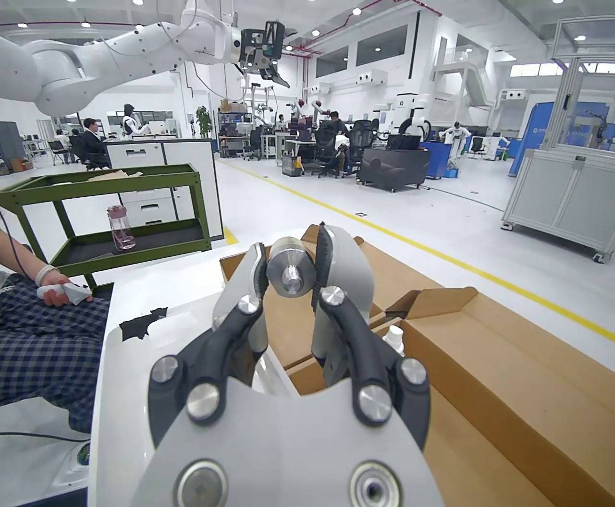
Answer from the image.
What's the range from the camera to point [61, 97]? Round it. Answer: 0.4 meters
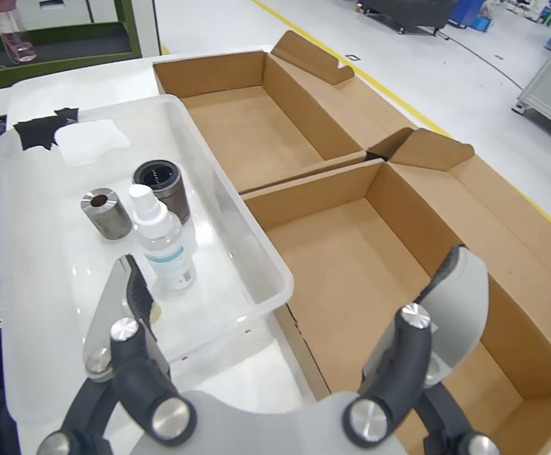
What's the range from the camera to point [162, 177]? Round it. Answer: 0.3 meters
